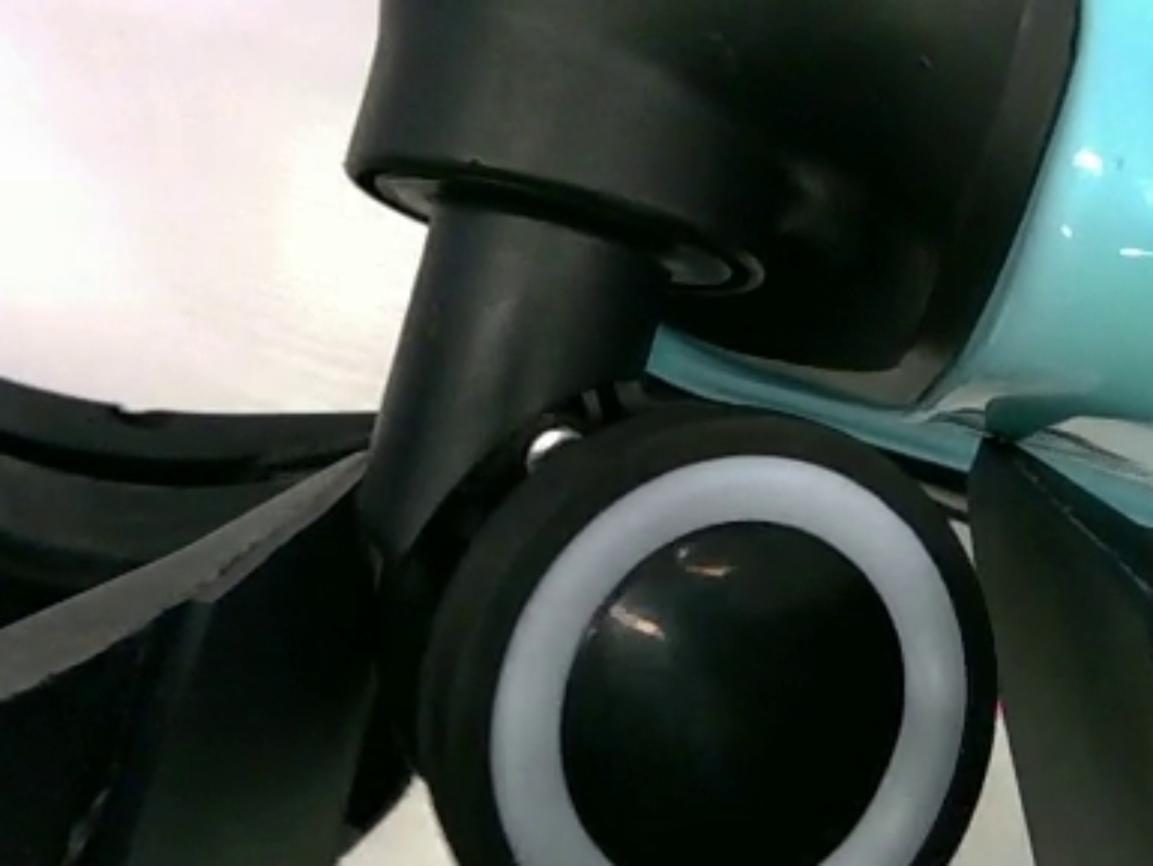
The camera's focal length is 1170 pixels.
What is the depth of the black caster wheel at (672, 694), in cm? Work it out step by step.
Physical size ≈ 5.6 cm
Edge pixels: (450, 583), (959, 838)
Apparent size = √((959 - 450)² + (838 - 583)²) = 569 px
Depth = focal length × physical size / apparent size = 1170 × 5.6 / 569 = 11.5 cm
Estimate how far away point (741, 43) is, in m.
0.107
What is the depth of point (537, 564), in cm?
10.5
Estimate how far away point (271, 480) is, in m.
0.167
